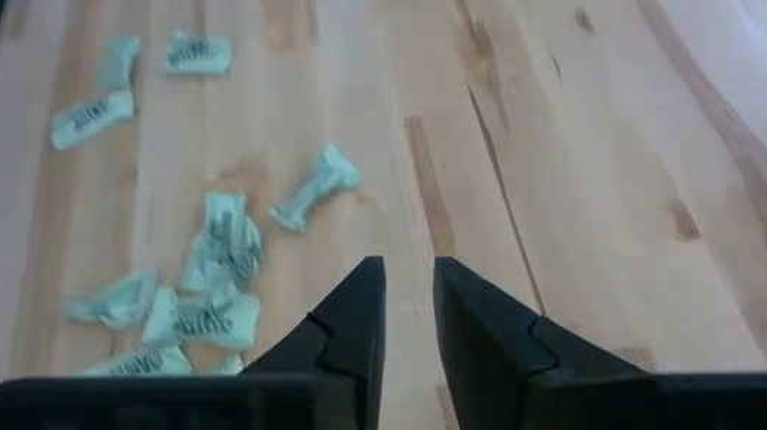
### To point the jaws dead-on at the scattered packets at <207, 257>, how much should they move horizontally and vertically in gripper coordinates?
It's 10.4 cm left and 6.9 cm down in the gripper's frame.

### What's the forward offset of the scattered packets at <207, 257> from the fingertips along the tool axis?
Around 14.5 cm to go.

